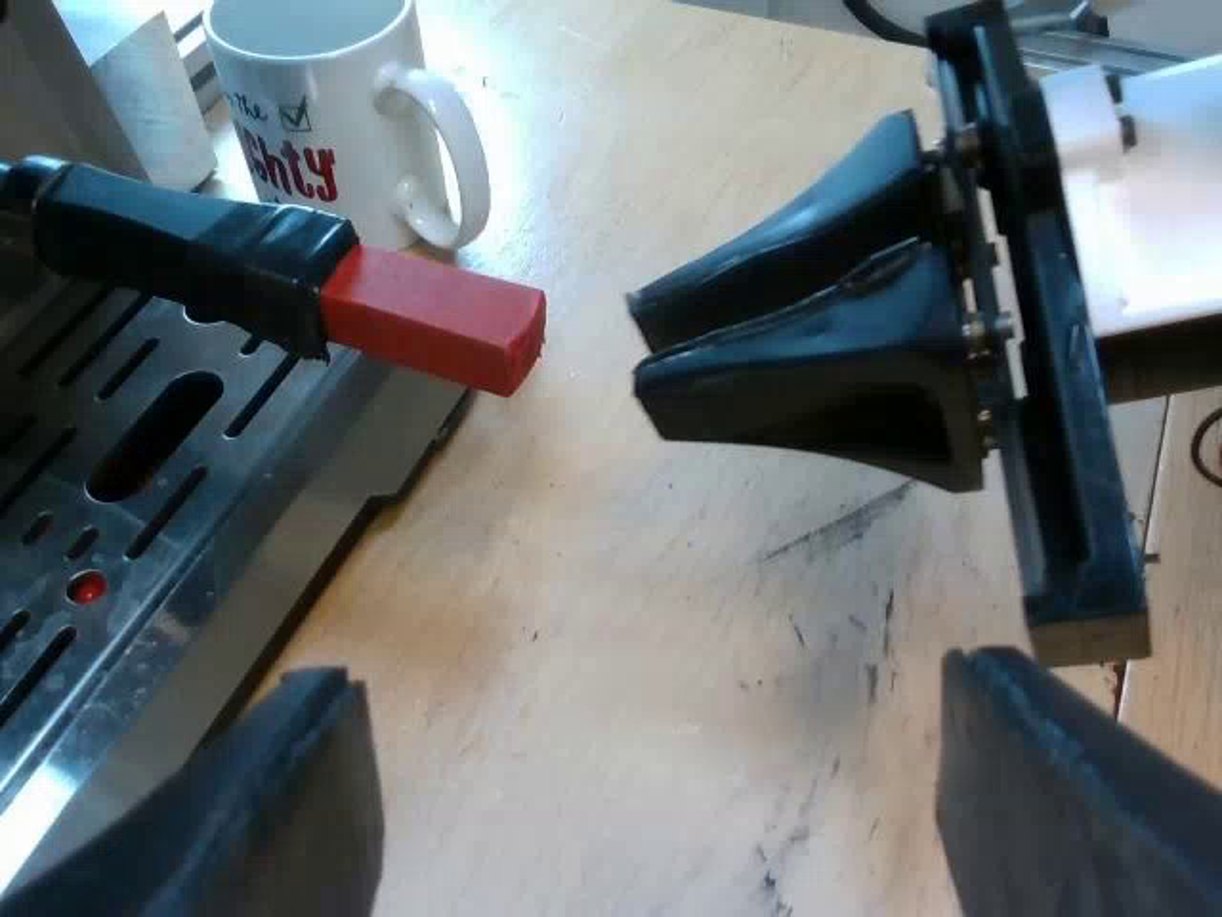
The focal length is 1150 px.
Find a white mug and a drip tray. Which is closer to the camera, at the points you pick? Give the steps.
White mug: pixel (337, 106), depth ~ 44.1 cm
Drip tray: pixel (188, 467), depth ~ 34.9 cm
Comparison: 34.9 < 44.1
Closer: drip tray
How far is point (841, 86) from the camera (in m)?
0.576
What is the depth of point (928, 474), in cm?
24.2
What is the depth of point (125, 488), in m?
0.352
